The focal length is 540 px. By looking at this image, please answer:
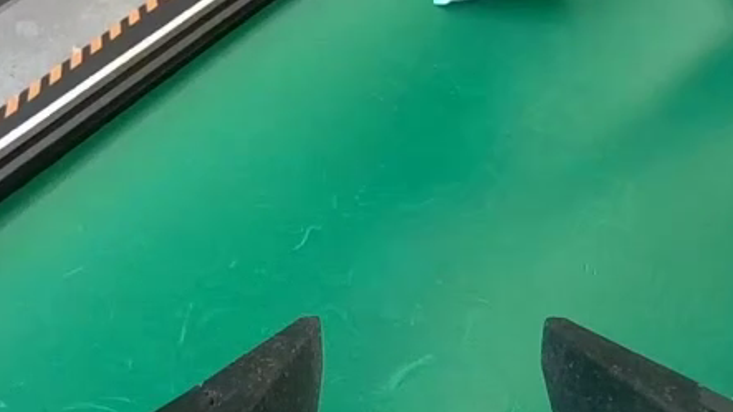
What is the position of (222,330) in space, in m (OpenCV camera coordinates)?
(-0.090, 0.078, 0.335)

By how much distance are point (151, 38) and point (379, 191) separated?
20.4 cm

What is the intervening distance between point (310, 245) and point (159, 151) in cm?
12.7

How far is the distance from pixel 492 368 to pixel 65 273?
0.279m

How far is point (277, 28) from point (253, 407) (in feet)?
1.349

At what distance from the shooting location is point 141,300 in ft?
1.113

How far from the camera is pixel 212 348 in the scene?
330 millimetres

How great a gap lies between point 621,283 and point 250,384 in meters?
0.358

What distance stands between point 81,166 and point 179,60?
0.105 m

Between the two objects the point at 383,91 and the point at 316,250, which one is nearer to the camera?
the point at 316,250

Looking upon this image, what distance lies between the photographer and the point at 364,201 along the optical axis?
38.1cm

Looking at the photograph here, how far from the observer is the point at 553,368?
9.6 cm

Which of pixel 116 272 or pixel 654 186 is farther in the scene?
pixel 654 186

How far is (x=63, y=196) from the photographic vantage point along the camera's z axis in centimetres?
36.4

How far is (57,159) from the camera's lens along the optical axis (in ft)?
1.230

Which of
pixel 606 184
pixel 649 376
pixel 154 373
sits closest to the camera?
pixel 649 376

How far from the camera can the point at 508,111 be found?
425mm

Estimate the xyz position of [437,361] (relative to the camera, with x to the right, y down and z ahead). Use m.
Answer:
(0.046, 0.100, 0.337)

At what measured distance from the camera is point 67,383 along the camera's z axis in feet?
1.033

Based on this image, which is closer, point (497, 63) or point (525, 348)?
point (525, 348)

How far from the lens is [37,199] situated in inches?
14.24

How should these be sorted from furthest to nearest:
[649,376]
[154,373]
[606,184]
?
[606,184] → [154,373] → [649,376]

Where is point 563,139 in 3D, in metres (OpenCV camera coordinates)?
(0.154, -0.051, 0.418)
